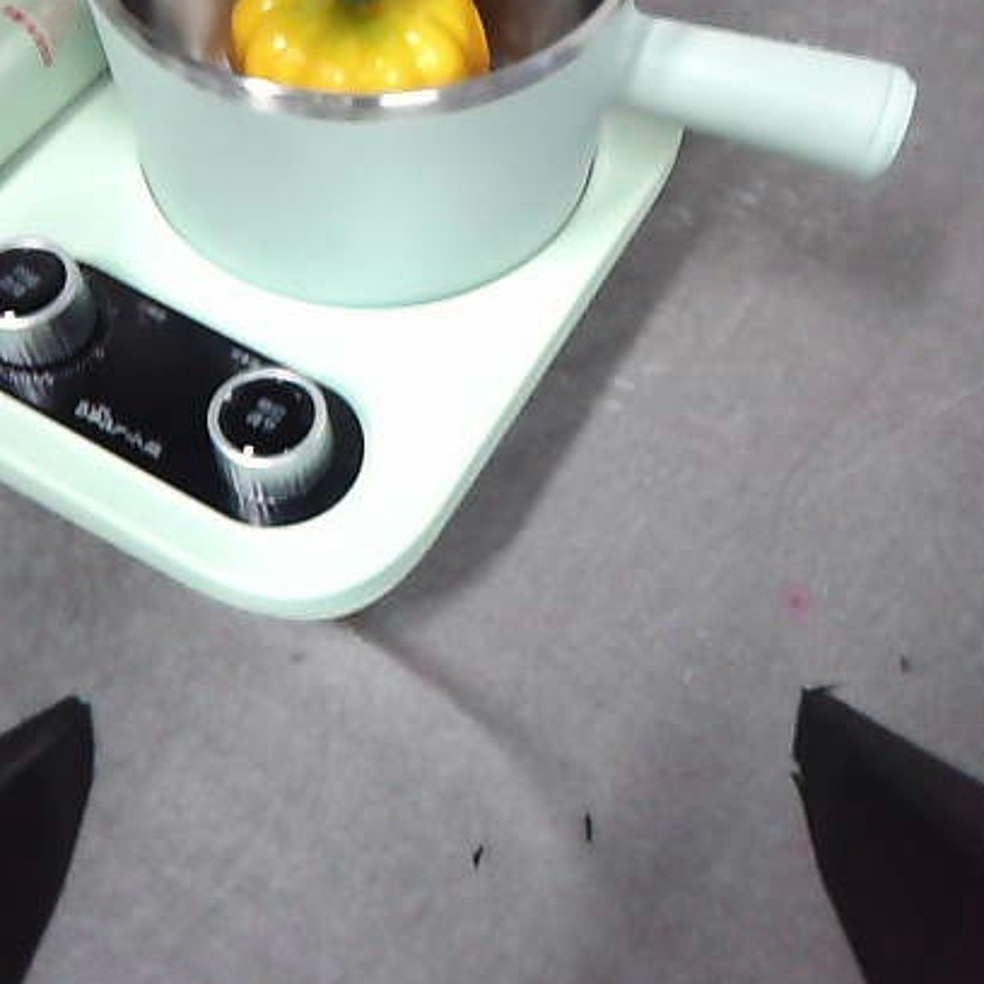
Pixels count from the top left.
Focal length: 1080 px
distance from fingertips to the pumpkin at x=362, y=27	0.261 metres
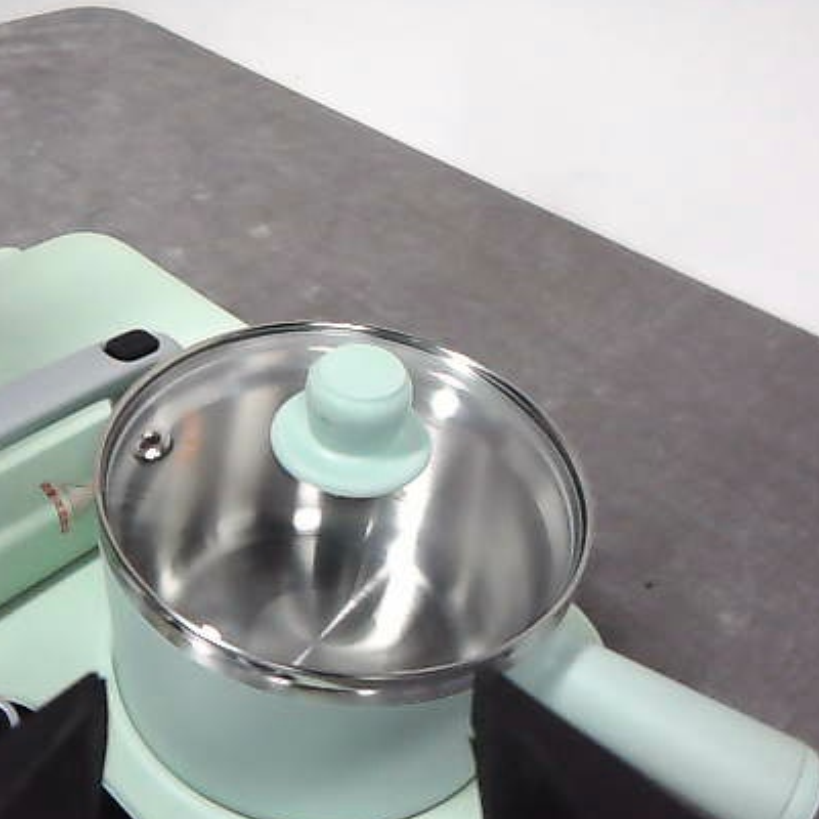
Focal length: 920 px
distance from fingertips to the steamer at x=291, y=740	0.150 metres
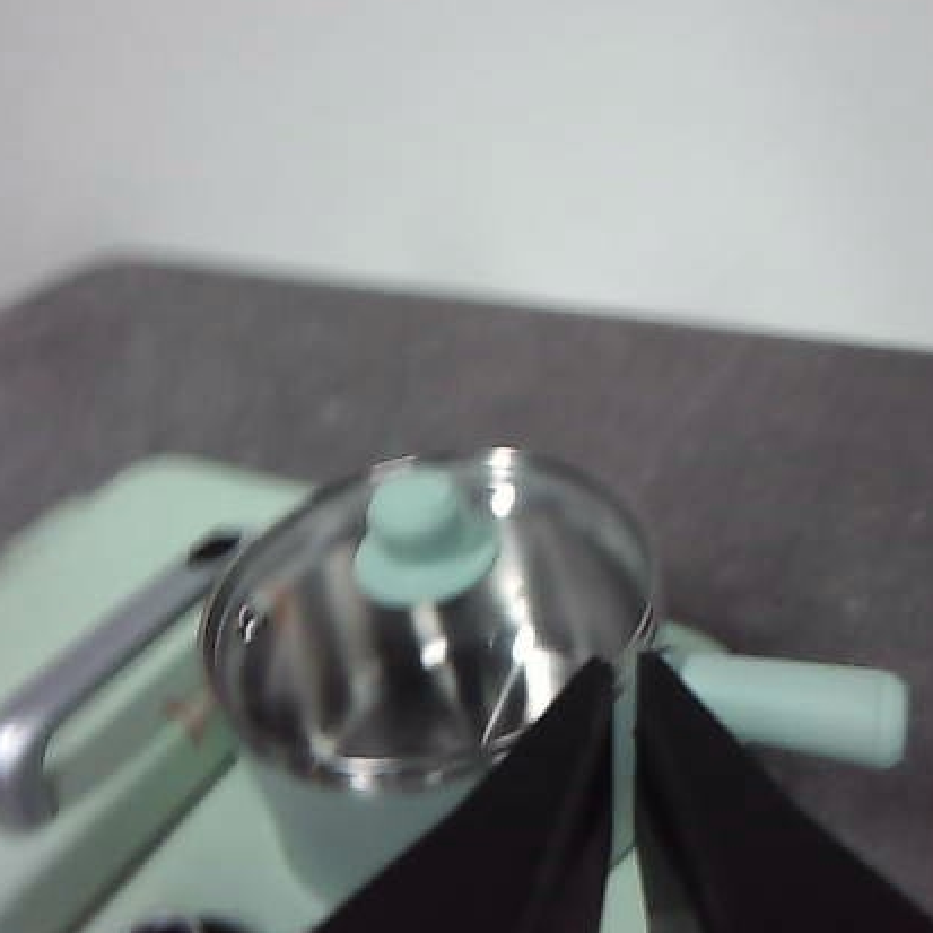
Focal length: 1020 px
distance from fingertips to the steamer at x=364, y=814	0.217 metres
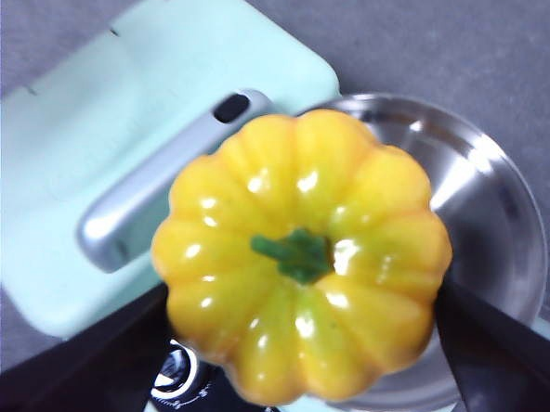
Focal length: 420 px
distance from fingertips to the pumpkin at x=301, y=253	0.028 metres
